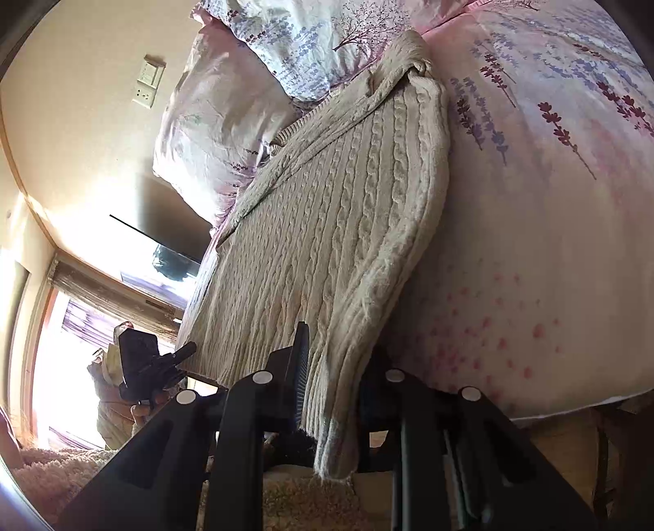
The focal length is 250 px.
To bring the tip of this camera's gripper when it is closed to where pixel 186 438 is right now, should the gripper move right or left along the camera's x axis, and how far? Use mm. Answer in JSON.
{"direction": "left", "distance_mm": 40}

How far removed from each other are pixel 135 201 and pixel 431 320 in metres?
1.226

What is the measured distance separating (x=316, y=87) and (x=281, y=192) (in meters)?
0.232

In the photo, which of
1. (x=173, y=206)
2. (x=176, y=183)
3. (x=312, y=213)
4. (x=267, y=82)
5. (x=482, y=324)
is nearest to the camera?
(x=482, y=324)

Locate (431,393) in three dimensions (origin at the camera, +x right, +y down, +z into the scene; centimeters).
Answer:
(3.3, 4.1, 6.8)

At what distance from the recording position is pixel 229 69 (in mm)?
361

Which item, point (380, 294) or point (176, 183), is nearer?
point (380, 294)

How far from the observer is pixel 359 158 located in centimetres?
19.4

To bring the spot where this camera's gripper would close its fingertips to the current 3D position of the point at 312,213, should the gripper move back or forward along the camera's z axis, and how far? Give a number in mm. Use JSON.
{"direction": "forward", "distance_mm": 85}

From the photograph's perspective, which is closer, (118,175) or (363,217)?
(363,217)

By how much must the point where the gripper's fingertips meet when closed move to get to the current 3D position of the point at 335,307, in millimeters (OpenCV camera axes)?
(4, -13, 8)

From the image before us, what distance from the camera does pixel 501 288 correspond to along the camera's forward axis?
7.8 cm

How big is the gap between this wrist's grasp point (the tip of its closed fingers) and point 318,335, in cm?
1.5

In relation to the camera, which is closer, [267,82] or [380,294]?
[380,294]

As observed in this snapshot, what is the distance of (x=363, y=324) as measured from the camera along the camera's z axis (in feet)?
0.301

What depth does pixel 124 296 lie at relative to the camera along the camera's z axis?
8.277 ft

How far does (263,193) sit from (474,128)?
33.2 centimetres

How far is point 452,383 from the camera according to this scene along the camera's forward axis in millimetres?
79

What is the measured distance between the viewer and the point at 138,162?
2.349ft

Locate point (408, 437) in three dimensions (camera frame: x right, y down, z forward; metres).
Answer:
(0.021, 0.045, 0.052)

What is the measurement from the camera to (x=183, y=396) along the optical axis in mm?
66

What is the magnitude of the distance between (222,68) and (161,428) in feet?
1.851

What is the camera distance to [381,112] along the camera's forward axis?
0.657 feet

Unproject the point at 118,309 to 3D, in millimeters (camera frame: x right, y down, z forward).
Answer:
(-2732, 587, 2426)

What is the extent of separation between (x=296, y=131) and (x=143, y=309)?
10.831 ft

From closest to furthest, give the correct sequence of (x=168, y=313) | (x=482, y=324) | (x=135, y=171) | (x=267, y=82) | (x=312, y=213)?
(x=482, y=324) < (x=312, y=213) < (x=267, y=82) < (x=135, y=171) < (x=168, y=313)

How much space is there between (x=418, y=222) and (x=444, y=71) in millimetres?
184
